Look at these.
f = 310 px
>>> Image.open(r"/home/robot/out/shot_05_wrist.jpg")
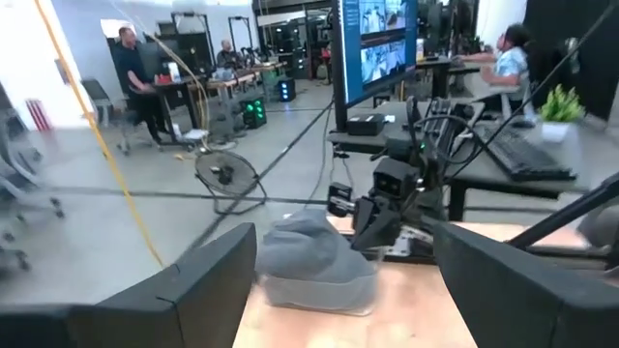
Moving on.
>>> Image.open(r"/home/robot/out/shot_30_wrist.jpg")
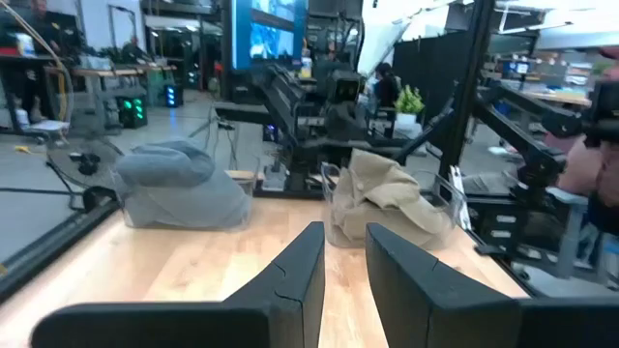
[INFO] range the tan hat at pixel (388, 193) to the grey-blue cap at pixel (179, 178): 0.37 m
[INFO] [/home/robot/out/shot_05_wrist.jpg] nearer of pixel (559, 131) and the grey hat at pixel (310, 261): the grey hat at pixel (310, 261)
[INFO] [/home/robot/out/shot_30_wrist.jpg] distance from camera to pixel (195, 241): 0.55 m
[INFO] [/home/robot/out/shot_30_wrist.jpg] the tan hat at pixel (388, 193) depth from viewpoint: 0.55 m
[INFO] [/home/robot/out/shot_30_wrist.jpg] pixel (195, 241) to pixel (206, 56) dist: 5.57 m
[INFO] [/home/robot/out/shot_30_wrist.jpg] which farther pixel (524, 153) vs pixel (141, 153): pixel (524, 153)
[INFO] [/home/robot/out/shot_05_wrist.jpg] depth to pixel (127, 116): 4.36 m
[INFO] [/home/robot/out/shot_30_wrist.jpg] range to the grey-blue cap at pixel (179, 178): 0.56 m
